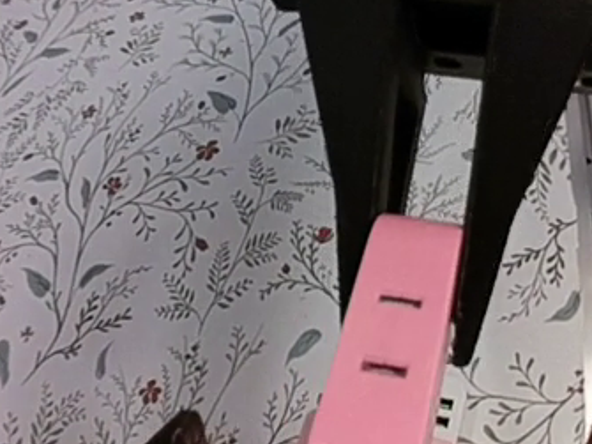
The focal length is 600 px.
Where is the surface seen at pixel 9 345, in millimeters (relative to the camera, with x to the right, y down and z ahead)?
(-191, 86, 371)

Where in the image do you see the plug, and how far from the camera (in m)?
(387, 411), 0.087 m

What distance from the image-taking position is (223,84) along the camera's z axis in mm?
474

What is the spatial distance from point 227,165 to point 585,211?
0.810 feet

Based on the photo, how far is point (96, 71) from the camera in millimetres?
515

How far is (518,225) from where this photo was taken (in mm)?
355

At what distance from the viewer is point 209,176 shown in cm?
42.3

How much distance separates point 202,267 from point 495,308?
7.10 inches

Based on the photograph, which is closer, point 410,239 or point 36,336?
point 410,239

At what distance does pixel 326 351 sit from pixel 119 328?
5.13 inches

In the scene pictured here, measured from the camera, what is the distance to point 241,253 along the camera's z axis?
38.1 centimetres

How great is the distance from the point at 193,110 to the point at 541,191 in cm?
26.6

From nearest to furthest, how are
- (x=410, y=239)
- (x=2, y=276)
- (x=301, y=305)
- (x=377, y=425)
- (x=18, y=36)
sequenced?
(x=377, y=425)
(x=410, y=239)
(x=301, y=305)
(x=2, y=276)
(x=18, y=36)

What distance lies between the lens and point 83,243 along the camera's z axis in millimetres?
407

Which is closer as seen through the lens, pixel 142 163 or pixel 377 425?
pixel 377 425

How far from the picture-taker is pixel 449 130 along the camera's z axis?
16.05 inches

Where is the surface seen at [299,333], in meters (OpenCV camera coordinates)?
(0.001, 0.064, 0.344)

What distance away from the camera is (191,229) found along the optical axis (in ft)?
1.310
